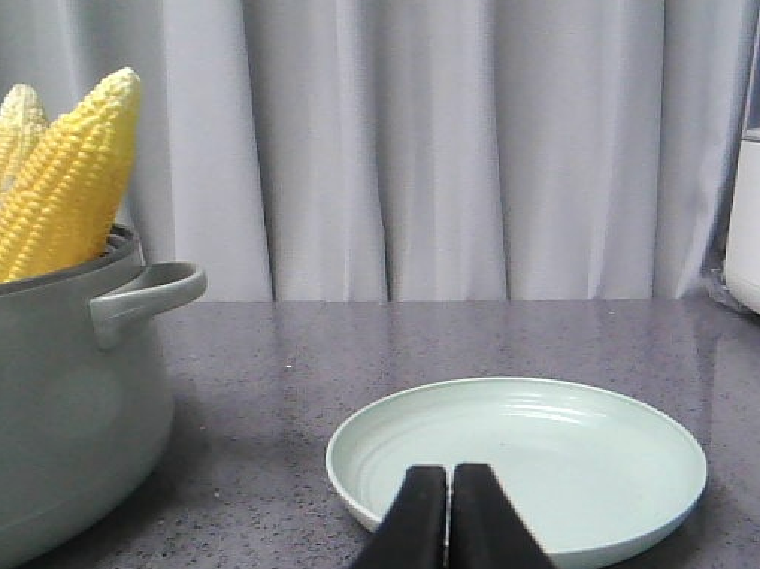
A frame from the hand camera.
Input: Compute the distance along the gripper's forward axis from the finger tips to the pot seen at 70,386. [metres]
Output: about 0.196 m
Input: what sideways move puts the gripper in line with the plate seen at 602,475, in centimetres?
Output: 8.5 cm to the right
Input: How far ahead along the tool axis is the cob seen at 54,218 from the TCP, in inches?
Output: about 9.2 in
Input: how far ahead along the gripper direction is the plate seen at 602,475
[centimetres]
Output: about 24.8 cm
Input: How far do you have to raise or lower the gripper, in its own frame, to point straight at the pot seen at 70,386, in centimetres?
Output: 6.7 cm down
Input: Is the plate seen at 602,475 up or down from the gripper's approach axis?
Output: down
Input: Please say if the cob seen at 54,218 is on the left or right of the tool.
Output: left
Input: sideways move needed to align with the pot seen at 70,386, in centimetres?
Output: 16.4 cm to the left
